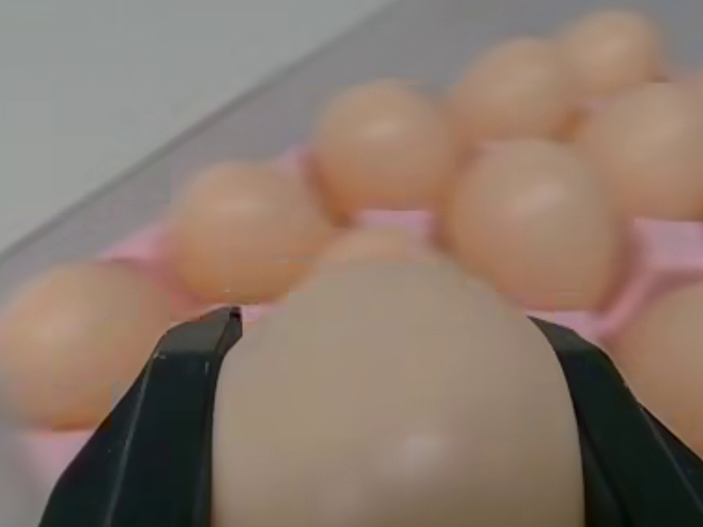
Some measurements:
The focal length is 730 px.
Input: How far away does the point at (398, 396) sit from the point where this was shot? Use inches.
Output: about 2.6 inches
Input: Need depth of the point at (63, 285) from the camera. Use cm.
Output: about 14.1 centimetres
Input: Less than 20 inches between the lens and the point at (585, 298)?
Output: yes
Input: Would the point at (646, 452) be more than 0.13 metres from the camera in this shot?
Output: no
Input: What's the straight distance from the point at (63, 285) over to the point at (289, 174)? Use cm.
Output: about 6.4 centimetres
